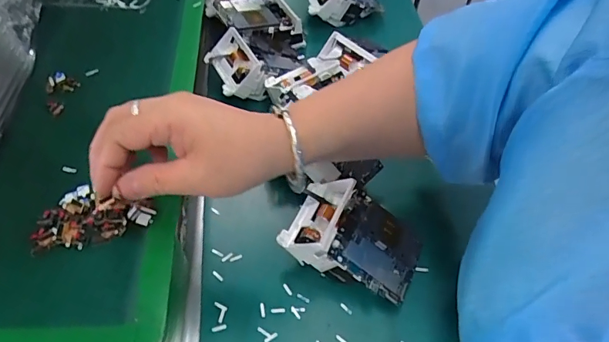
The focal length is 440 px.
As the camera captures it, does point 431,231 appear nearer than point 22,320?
No

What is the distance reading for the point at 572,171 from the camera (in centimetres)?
22.5

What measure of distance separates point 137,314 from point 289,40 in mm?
400

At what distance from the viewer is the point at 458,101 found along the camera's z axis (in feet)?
0.99

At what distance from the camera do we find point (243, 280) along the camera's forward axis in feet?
1.27

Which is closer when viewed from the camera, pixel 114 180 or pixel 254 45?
pixel 114 180

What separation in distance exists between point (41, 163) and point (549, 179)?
361mm

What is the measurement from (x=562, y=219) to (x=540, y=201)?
1.5 centimetres

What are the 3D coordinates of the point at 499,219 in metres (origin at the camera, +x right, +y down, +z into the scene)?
(0.118, 0.029, 0.265)

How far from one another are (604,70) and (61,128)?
38.3cm

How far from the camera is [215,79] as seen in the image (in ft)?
1.65

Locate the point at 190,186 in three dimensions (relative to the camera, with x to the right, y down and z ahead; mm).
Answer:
(-70, 9, 271)

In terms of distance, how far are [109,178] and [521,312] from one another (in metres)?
0.25

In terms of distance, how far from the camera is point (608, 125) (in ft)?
0.68

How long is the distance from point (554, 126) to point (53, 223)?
320 millimetres

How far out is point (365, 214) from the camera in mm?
380

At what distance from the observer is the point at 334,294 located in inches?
14.97

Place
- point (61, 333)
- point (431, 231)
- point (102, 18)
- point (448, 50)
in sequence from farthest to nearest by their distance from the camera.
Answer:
1. point (102, 18)
2. point (431, 231)
3. point (448, 50)
4. point (61, 333)

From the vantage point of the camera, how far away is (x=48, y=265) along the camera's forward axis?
29.3 cm

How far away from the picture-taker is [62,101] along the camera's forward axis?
15.41 inches

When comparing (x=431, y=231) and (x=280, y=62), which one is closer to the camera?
(x=431, y=231)

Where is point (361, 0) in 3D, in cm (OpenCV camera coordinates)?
(8.0, -23.7, 61.1)

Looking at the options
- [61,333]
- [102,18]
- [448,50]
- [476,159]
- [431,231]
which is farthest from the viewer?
[102,18]
